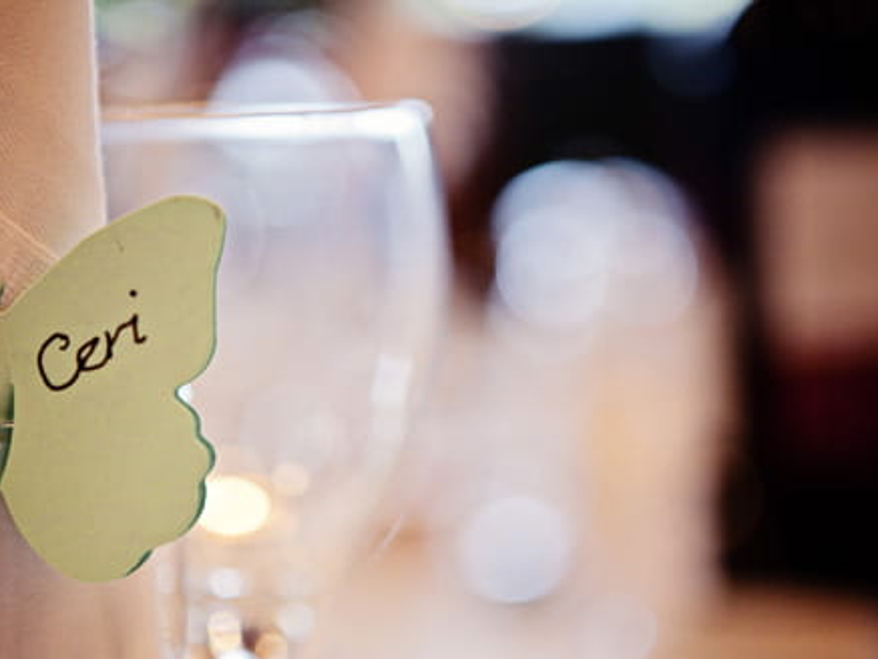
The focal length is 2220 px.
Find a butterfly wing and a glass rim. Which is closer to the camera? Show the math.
Butterfly wing: at (113, 390), depth ≈ 36.4 cm
Glass rim: at (266, 119), depth ≈ 43.2 cm
Comparison: 36.4 < 43.2
Answer: butterfly wing
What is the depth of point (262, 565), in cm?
48.4
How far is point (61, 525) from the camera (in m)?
0.363
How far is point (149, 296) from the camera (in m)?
0.362
